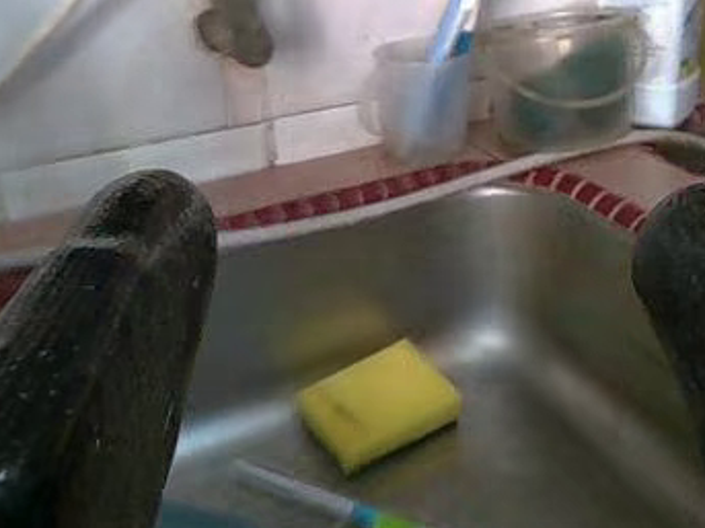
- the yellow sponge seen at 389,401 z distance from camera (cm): 56
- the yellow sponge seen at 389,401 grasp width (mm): 65
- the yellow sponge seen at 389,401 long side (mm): 95
